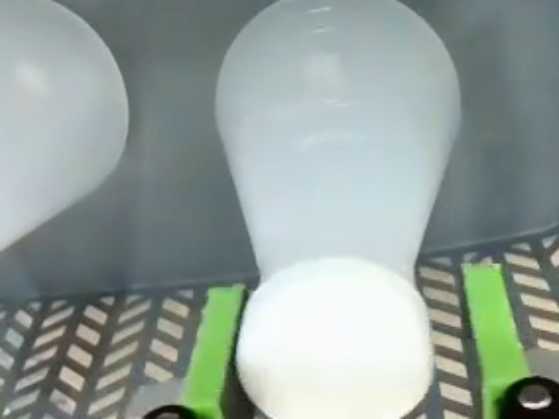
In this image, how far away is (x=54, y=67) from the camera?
22.4cm

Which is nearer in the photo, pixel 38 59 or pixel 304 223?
pixel 304 223

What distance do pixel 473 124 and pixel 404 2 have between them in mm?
54

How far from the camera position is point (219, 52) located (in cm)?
24.6

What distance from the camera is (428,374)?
136 millimetres

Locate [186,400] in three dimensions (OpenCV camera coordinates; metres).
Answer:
(-0.016, 0.032, 0.117)

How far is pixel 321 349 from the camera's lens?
0.420 feet

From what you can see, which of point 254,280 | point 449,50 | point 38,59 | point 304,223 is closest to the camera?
point 304,223

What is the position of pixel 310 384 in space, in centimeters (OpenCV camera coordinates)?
(0.6, 3.3, 13.0)

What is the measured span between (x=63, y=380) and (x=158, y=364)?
0.038m

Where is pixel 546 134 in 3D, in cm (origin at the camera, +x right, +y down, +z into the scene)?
(10.1, -2.7, 25.6)

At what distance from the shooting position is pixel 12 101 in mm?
206

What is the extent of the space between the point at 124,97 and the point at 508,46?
0.140 metres

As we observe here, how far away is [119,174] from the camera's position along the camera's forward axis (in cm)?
27.6

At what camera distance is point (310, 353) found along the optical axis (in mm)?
128

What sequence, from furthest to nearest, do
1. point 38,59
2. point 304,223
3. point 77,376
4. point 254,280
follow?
point 254,280 → point 77,376 → point 38,59 → point 304,223

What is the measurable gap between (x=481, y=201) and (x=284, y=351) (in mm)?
167

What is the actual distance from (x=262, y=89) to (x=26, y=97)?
0.074 m

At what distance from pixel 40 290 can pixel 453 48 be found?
20.5cm

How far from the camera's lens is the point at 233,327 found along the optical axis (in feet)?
0.439

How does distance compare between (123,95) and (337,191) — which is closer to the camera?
(337,191)

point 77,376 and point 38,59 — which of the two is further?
point 77,376

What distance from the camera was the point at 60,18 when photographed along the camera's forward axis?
0.234 metres
